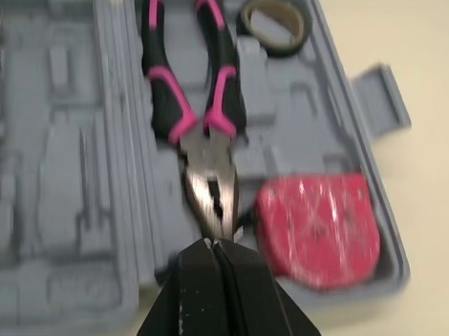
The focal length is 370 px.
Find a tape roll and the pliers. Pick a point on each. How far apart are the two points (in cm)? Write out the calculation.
Tape roll: at (287, 9), depth ≈ 22.9 cm
Pliers: at (210, 176), depth ≈ 18.3 cm
Offset in the image plane ≈ 12.1 cm
Depth offset = 22.9 - 18.3 = 4.6 cm
Distance = √(offset in the image plane² + depth offset²) = √(12.1² + 4.6²) = 12.9 cm
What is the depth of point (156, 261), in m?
0.164
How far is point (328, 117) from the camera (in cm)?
21.3
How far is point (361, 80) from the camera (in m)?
0.204
